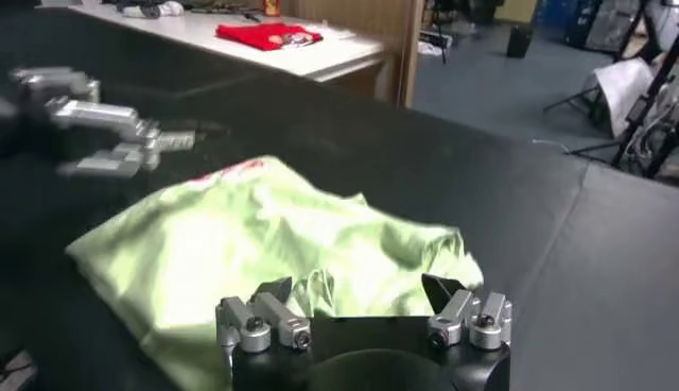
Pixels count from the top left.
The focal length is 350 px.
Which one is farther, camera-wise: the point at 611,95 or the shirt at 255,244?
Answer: The point at 611,95
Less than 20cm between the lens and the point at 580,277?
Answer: No
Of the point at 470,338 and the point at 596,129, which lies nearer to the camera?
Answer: The point at 470,338
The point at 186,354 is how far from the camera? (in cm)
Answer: 22.8cm
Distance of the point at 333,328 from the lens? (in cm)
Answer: 16.2cm
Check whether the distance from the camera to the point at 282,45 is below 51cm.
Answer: No
